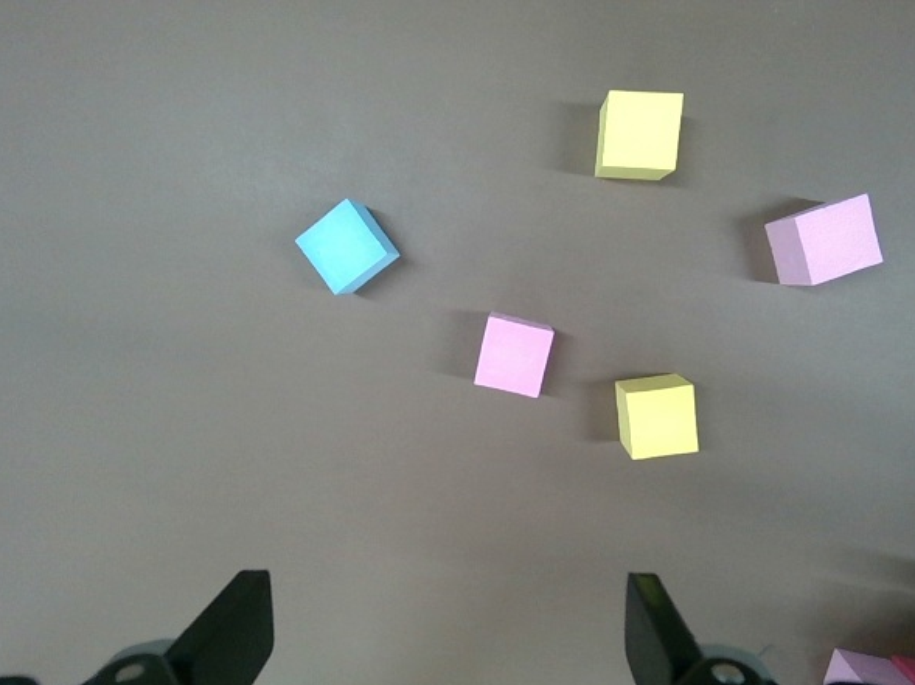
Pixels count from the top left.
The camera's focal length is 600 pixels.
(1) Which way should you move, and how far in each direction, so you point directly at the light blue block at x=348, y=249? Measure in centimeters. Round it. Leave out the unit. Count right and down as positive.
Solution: [-11, -14]
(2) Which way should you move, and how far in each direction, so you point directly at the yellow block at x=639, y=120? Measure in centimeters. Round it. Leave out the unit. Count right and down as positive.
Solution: [14, -25]
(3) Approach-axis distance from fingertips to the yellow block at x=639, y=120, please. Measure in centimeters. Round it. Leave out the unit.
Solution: 35
